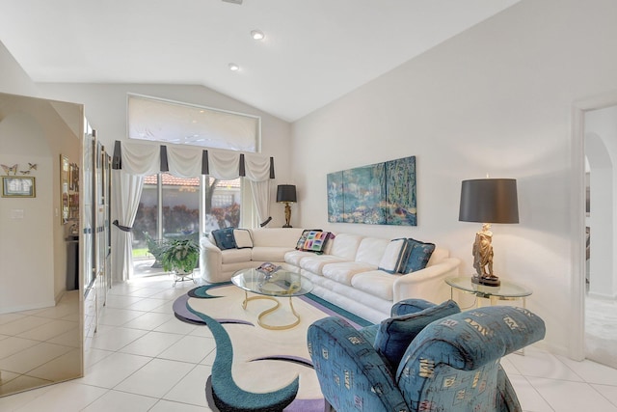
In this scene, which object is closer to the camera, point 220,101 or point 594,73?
point 594,73

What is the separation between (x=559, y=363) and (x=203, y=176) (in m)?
5.43

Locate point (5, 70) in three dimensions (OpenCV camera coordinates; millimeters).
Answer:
(-2802, -1247, 2551)

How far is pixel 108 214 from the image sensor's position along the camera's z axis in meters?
4.11

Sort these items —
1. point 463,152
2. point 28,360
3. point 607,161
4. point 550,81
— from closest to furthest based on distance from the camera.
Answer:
point 28,360, point 550,81, point 463,152, point 607,161

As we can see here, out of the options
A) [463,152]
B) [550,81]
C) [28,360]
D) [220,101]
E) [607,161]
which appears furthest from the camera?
[220,101]

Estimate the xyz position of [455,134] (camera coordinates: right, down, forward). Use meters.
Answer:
(1.62, -0.79, 3.05)

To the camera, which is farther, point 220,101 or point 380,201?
point 220,101

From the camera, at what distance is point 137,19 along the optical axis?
3100 millimetres

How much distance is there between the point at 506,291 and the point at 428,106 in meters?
2.18

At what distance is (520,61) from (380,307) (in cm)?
263

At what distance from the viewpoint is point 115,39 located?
133 inches

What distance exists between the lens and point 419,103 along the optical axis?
3.42 meters

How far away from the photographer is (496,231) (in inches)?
107

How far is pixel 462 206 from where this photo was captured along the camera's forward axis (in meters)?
2.49

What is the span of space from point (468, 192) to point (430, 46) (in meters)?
1.91

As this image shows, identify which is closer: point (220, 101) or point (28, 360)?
point (28, 360)

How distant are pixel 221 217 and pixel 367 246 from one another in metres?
3.12

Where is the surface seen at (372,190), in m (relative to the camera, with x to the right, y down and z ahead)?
(0.94, -0.23, 4.04)

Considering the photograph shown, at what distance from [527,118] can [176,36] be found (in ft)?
13.1

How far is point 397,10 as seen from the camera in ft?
8.99

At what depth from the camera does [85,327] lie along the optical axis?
2.26 metres

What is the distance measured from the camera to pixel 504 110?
2629 mm
